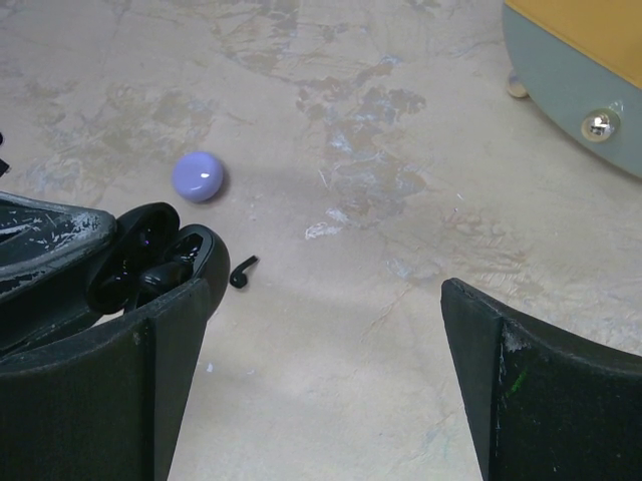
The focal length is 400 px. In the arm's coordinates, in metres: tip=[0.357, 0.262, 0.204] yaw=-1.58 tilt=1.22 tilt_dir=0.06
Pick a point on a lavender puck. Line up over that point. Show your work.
Lavender puck: pixel (198, 175)
Going straight down, the gripper lands at: (367, 335)
Gap right in the image ≈ -0.149 m
Gap up in the image ≈ 0.146 m
Image right, in the arm's axes = (cos(yaw), sin(yaw)) = (cos(-1.58), sin(-1.58)) = (-0.009, -1.000)
Image up, in the arm's axes = (-sin(yaw), cos(yaw)) = (1.000, -0.009)
Move = gap right · image right + gap up · image up = -0.149 · (-0.009, -1.000) + 0.146 · (1.000, -0.009) = (0.147, 0.148) m
Target = tip + move = (0.357, 0.262) + (0.147, 0.148) = (0.504, 0.410) m
Distance to move = √(0.147² + 0.148²) = 0.209 m
Already lined up (within 0.02 m)? 0.209 ≥ 0.02, so no
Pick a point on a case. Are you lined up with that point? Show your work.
Case: pixel (150, 259)
Going straight down, the gripper lands at: (367, 335)
Gap right in the image ≈ -0.066 m
Gap up in the image ≈ 0.011 m
Image right, in the arm's axes = (cos(yaw), sin(yaw)) = (cos(-1.58), sin(-1.58)) = (-0.009, -1.000)
Image up, in the arm's axes = (-sin(yaw), cos(yaw)) = (1.000, -0.009)
Move = gap right · image right + gap up · image up = -0.066 · (-0.009, -1.000) + 0.011 · (1.000, -0.009) = (0.012, 0.066) m
Target = tip + move = (0.357, 0.262) + (0.012, 0.066) = (0.369, 0.328) m
Distance to move = √(0.012² + 0.066²) = 0.067 m
Lined up (within 0.02 m)? 0.067 ≥ 0.02, so no
